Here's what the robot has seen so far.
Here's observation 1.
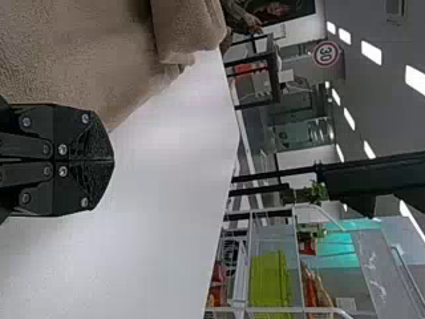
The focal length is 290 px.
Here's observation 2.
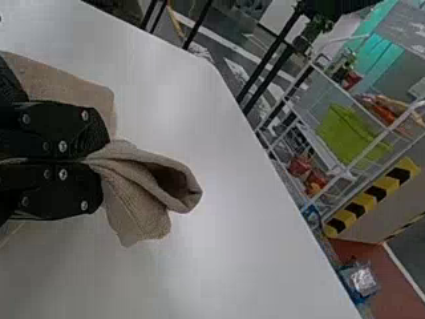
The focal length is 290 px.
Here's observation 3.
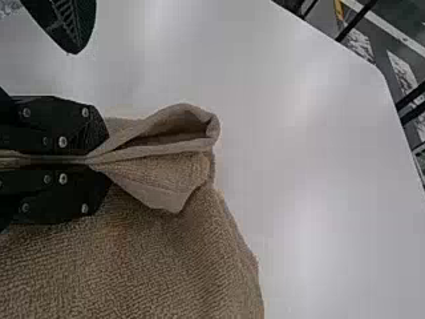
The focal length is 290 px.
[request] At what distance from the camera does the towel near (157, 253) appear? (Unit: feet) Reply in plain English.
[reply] 0.7 ft or so.
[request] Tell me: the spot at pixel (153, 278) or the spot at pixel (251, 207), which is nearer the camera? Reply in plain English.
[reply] The spot at pixel (153, 278), by the look of it.
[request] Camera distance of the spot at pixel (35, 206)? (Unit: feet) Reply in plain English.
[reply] 0.5 ft from the camera.
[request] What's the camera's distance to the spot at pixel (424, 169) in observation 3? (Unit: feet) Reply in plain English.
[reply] Roughly 6.7 ft from the viewpoint.
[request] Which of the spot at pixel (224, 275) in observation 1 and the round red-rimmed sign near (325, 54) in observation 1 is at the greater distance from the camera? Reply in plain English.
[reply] The more distant is the round red-rimmed sign near (325, 54) in observation 1.
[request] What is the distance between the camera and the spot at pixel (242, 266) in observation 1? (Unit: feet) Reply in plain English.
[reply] Roughly 7.2 ft.
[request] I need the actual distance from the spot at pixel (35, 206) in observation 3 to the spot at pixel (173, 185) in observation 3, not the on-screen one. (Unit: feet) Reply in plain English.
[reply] Best guess: 0.3 ft.
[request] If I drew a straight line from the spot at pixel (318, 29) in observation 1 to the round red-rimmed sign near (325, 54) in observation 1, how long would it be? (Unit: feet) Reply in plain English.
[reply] 5.4 ft
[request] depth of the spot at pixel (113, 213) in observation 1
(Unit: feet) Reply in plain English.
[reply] About 0.9 ft.
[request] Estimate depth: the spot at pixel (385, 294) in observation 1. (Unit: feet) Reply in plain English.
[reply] It's about 5.0 ft away.
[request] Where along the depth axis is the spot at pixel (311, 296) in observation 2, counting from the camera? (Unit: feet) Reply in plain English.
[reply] Maybe 1.3 ft.
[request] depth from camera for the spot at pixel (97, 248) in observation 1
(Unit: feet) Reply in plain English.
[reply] Estimated at 0.8 ft.
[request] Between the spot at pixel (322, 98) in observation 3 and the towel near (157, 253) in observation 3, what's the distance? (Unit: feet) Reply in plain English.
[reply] 1.3 ft or so.
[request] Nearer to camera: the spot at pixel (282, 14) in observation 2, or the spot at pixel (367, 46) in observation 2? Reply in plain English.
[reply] I'd say the spot at pixel (367, 46) in observation 2.
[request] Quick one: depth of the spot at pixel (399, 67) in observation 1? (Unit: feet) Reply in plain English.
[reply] The spot at pixel (399, 67) in observation 1 sits about 13.9 ft away.
